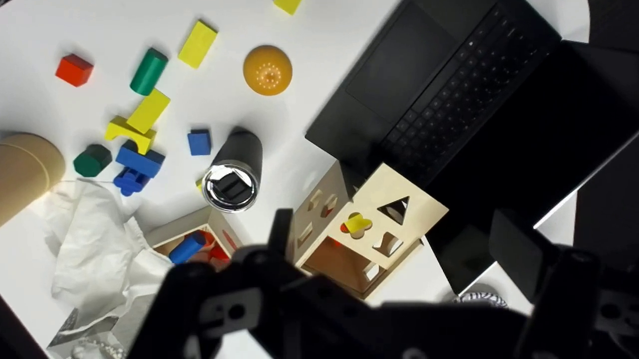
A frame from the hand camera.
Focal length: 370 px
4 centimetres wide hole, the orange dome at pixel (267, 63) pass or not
No.
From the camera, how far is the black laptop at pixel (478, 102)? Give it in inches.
About 22.4 inches from the camera.
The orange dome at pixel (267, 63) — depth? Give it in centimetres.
Close to 51.9 centimetres.
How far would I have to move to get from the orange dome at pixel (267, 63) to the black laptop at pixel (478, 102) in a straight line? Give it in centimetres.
Best guess: 32.7 centimetres.
